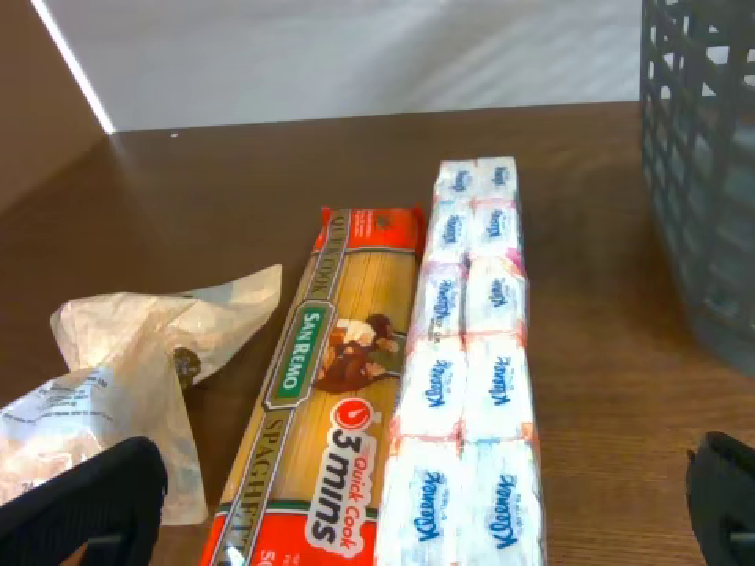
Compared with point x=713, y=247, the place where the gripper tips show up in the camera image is lower.
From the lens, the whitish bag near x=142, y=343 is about 278 millimeters away.
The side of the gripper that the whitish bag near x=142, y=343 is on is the left.
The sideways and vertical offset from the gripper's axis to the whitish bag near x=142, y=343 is 164 millimeters left and 79 millimeters down.
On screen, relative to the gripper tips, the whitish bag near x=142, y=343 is higher.
